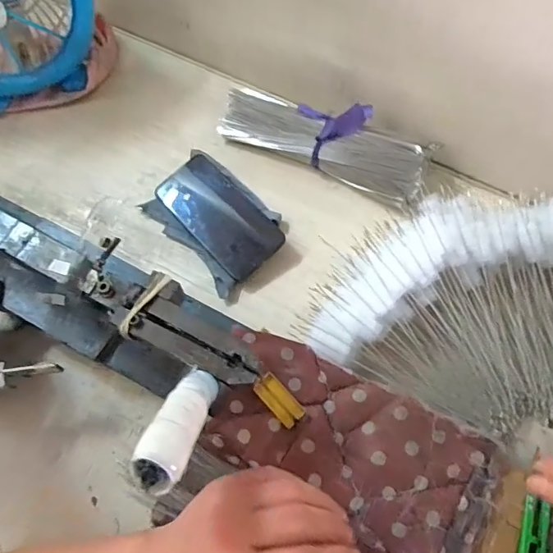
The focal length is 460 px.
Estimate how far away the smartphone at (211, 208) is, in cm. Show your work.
Edge pixels: (178, 168), (264, 262)
Physical size across the line of sight ~ 15.1 cm
Apparent size = sqrt((264 - 178)**2 + (262 - 168)**2) = 127 px
Distance from the camera = focal length * physical size / apparent size = 460 * 15.1 / 127 = 54.7 cm
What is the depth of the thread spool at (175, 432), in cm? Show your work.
Edge pixels: (205, 371), (145, 491)
Physical size across the line of sight ~ 7.6 cm
Apparent size = sqrt((205 - 145)**2 + (491 - 371)**2) = 134 px
Distance from the camera = focal length * physical size / apparent size = 460 * 7.6 / 134 = 26.1 cm
